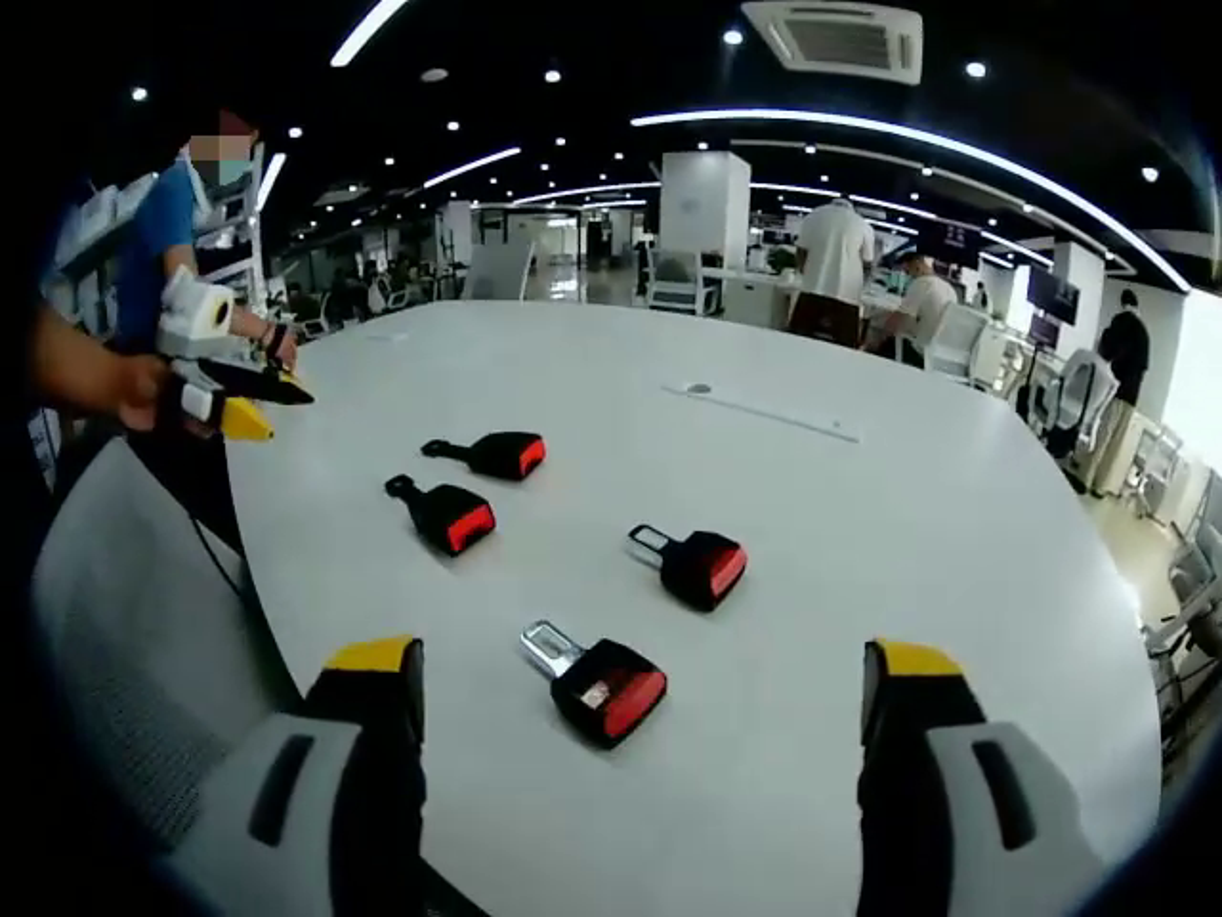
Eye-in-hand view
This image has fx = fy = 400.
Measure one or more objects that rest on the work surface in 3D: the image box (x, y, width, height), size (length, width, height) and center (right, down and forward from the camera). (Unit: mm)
1. black seat belt buckle: [521, 621, 147, 128], [91, 49, 31], [-21, 120, 199] mm
2. black seat belt buckle: [628, 523, 119, 88], [90, 46, 30], [47, 73, 278] mm

